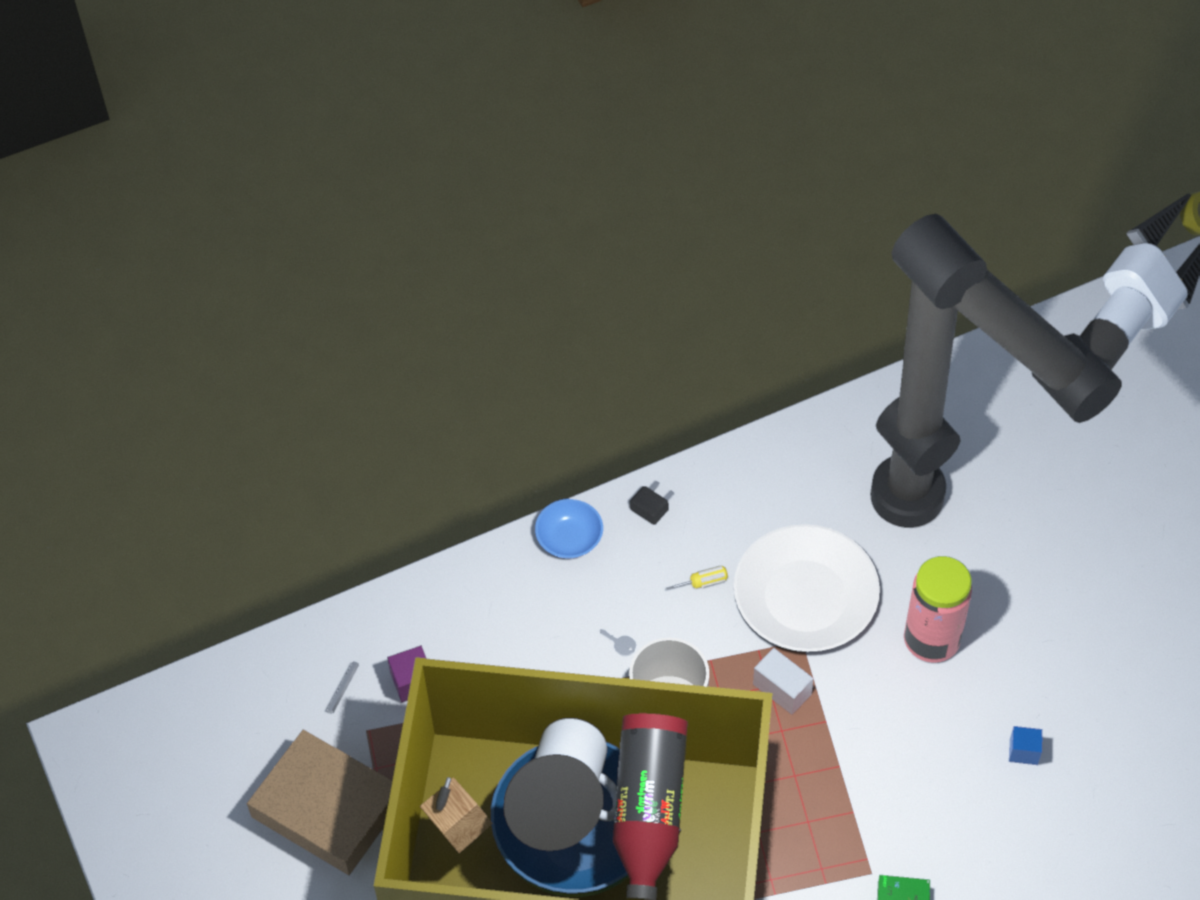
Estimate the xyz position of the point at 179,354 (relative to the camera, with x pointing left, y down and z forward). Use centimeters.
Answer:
(67.3, -15.3, 380.9)

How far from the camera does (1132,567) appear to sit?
2.768m

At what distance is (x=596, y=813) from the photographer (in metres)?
2.479

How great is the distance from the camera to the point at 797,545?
9.113 ft

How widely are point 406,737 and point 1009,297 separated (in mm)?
774

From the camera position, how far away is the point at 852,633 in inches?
106.36

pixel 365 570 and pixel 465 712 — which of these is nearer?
pixel 465 712

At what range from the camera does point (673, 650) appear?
2644mm

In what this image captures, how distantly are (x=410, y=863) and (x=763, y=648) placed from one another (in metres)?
0.473

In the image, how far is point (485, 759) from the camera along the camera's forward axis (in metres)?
2.648

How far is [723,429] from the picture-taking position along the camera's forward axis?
3.712m

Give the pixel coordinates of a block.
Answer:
[1025,745]

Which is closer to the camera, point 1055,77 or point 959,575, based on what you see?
point 959,575

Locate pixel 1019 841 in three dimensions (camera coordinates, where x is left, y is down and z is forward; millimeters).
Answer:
(-456, 425, 2587)

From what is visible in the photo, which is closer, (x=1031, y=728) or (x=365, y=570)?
(x=1031, y=728)

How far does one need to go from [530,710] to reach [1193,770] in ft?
2.412

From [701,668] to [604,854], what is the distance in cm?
23.0

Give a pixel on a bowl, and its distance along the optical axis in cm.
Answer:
(569, 528), 280.7 cm

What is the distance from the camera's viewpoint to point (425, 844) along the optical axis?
2595mm
